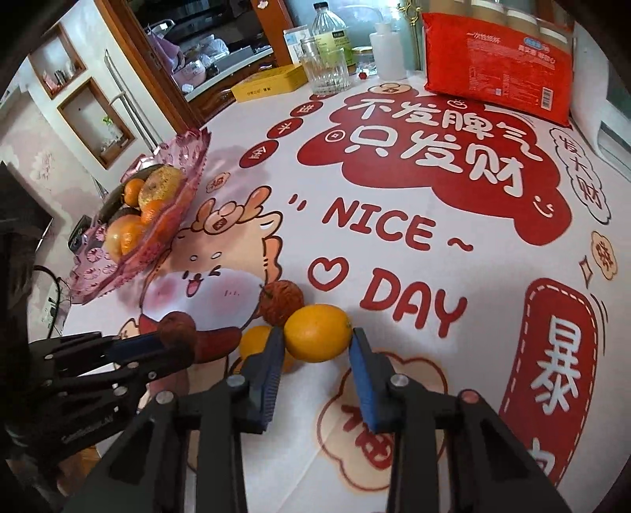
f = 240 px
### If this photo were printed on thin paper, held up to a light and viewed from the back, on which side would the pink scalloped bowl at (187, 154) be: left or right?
Right

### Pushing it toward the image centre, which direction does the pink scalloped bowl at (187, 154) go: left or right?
Right

